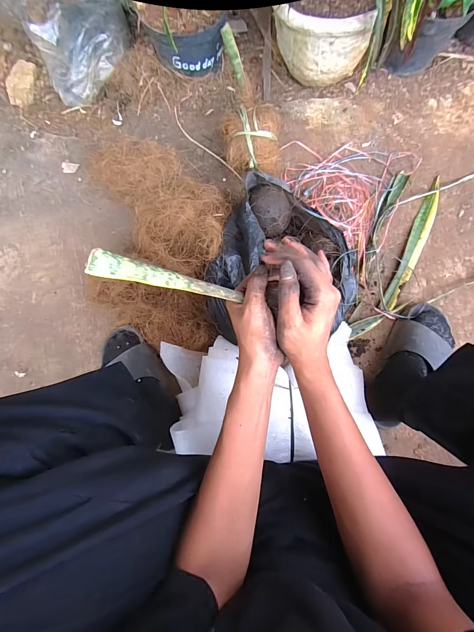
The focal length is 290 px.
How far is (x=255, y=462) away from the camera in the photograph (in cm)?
30.9

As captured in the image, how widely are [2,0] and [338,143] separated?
0.895m

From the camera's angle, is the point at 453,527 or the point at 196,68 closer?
the point at 453,527

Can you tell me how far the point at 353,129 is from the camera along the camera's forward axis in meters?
0.638

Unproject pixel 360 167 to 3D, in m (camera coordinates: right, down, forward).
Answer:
(0.267, -0.321, 0.631)

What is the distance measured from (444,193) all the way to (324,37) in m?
0.387

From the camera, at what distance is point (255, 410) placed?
30.5 cm

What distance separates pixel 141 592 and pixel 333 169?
0.723m

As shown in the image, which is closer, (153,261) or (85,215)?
(153,261)

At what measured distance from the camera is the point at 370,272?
59.9 centimetres

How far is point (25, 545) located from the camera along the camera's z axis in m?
0.175

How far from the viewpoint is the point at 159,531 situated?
27.3 cm

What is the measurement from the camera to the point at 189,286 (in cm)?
28.2

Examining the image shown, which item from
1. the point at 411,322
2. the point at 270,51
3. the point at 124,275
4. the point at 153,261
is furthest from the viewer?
the point at 270,51

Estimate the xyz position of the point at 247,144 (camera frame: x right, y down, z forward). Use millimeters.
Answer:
(20, -322, 548)

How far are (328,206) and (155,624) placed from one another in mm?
641

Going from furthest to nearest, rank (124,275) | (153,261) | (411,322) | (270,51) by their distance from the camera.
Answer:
(270,51), (411,322), (153,261), (124,275)

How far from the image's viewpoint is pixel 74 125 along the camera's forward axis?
0.662m

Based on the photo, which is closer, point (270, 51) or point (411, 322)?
point (411, 322)

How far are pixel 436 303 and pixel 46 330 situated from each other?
81.0 cm

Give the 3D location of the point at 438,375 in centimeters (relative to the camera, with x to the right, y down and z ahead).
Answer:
(30.4, 8.9, 44.1)

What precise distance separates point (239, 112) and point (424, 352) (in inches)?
21.63

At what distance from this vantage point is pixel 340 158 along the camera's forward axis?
632mm
